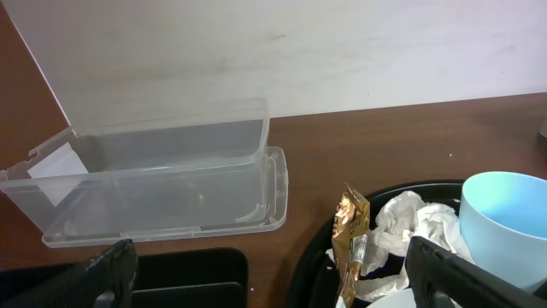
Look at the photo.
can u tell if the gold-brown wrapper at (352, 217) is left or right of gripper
right

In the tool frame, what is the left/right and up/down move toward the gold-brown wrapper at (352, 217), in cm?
7.9 right and 10.9 down

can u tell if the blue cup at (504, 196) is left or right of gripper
right

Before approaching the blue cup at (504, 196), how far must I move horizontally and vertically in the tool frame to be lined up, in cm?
20.3 right and 6.7 down

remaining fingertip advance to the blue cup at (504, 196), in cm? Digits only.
13.1

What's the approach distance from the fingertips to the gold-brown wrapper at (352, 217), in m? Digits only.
0.154

